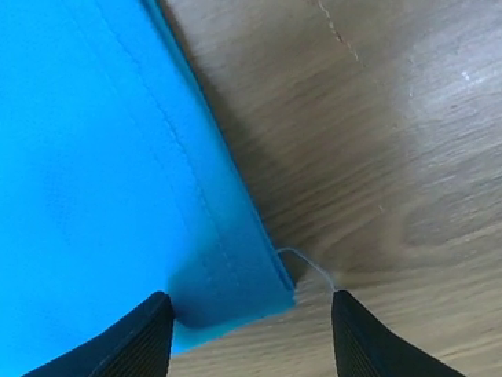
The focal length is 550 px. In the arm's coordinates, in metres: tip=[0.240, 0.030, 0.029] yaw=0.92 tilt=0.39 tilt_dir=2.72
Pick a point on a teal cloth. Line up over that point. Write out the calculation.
Teal cloth: pixel (33, 175)
Going straight down, the gripper lands at: (254, 287)
Gap right in the image ≈ -0.059 m
Gap up in the image ≈ 0.033 m
Image right, in the arm's axes = (cos(yaw), sin(yaw)) = (cos(0.92), sin(0.92)) = (0.606, 0.796)
Image up, in the arm's axes = (-sin(yaw), cos(yaw)) = (-0.796, 0.606)
Move = gap right × image right + gap up × image up = -0.059 × (0.606, 0.796) + 0.033 × (-0.796, 0.606) = (-0.062, -0.027) m
Goal = tip + move = (0.240, 0.030) + (-0.062, -0.027) = (0.178, 0.003) m
Length of the move = √((-0.062)² + (-0.027)²) = 0.068 m
Lined up already (within 0.02 m)? 0.068 ≥ 0.02, so no
